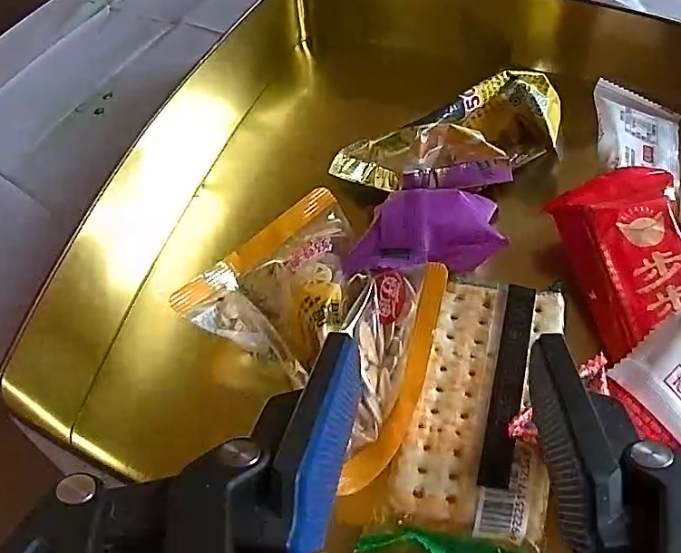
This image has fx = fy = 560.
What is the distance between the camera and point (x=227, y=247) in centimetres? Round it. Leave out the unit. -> 24
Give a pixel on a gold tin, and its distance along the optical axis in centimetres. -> (x=166, y=182), 23 cm
